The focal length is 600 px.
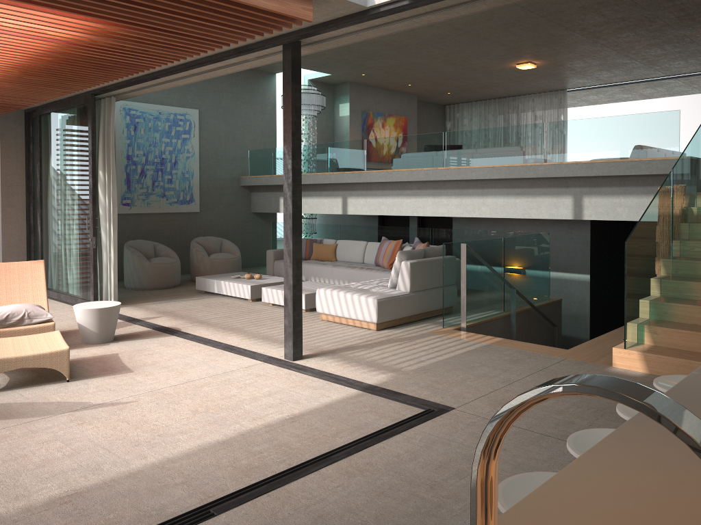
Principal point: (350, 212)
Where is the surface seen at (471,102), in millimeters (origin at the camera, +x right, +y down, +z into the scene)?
(3520, -3177, 17623)

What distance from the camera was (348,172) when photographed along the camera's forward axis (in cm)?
1066

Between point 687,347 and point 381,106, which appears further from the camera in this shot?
point 381,106

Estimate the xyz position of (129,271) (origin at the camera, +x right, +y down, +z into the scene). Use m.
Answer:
(-3.63, 0.98, 9.95)

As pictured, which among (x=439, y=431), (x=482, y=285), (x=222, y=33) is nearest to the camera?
(x=439, y=431)

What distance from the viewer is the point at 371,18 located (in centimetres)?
472

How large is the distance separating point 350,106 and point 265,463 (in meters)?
11.8

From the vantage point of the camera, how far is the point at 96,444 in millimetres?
3739

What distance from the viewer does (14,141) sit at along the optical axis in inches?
382

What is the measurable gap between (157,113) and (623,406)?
10.5 metres

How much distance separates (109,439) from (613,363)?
4128 millimetres

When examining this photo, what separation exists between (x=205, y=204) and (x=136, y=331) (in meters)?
5.60

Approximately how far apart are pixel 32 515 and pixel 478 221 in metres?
9.19

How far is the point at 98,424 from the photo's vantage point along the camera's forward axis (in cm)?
407

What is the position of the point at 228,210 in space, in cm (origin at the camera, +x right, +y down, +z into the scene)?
(-255, -3, 1269)

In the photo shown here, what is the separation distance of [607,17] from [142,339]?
8165 mm

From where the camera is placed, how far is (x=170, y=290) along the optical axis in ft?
32.3

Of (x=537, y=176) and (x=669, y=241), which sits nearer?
(x=669, y=241)

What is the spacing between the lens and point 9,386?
490 cm

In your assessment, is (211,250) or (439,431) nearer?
(439,431)

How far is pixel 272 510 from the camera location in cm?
290

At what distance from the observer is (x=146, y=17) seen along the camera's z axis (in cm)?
423

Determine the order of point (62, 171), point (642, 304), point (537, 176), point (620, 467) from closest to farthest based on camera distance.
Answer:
1. point (620, 467)
2. point (642, 304)
3. point (537, 176)
4. point (62, 171)
